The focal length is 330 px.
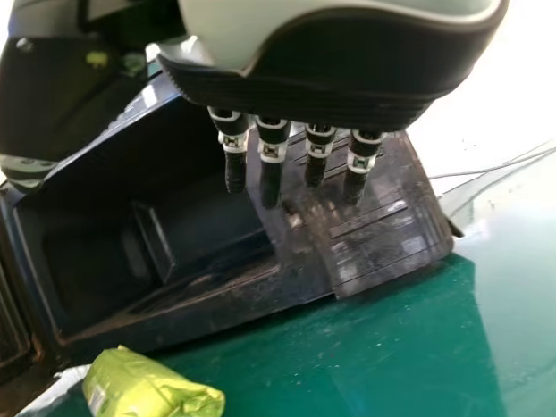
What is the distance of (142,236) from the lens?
54.9 centimetres

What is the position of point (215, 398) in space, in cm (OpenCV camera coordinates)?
(-2.7, 8.3, 12.7)

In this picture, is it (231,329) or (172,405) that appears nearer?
(172,405)

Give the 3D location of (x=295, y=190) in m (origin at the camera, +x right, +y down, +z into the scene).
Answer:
(0.012, -0.013, 0.230)

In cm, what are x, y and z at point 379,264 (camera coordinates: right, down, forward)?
(6.9, 3.9, 21.7)

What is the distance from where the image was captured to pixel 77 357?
33.2 cm

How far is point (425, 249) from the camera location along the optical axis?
0.21 m

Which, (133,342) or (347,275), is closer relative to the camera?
(347,275)

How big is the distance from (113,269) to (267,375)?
37.5 centimetres

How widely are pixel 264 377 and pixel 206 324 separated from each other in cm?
11.7

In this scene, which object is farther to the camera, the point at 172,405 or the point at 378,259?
the point at 378,259

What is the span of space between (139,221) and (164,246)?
7.0cm

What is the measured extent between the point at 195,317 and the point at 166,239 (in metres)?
0.34

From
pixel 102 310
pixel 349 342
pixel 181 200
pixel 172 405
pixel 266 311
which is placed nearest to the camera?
pixel 172 405

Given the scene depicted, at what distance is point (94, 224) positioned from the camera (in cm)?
46.1

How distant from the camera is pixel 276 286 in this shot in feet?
0.88

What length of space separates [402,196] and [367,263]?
5.2 centimetres

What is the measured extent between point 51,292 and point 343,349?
375 mm

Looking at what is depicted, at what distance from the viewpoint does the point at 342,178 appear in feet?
0.72

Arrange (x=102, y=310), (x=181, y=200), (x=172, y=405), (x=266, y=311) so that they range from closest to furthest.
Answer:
(x=172, y=405)
(x=266, y=311)
(x=102, y=310)
(x=181, y=200)

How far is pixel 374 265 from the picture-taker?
21.8 cm

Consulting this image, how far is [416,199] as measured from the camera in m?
0.21

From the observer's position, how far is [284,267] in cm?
26.5
